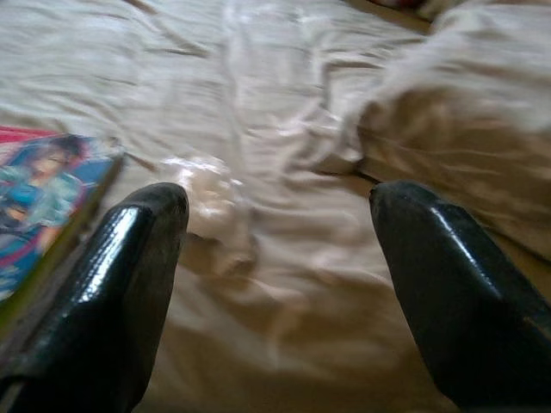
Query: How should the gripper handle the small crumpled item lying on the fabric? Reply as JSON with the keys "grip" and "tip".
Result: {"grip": "gentle pinch", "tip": "Close the fingers around the crumpled part without catching the fabric underneath."}
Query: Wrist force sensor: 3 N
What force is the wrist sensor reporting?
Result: The wrist force sensor is reporting 3 N.
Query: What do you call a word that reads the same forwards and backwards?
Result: A word that reads the same in both directions is called a palindrome.
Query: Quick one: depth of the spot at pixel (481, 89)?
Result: Approximately 31.9 centimetres.
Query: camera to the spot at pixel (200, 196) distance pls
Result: Approximately 28.2 centimetres.
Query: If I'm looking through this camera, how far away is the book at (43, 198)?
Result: Approximately 30.2 centimetres.
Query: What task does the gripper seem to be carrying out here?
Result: Picking up a crumpled item
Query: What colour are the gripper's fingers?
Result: Black
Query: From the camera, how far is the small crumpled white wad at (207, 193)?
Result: Approximately 28.5 centimetres.
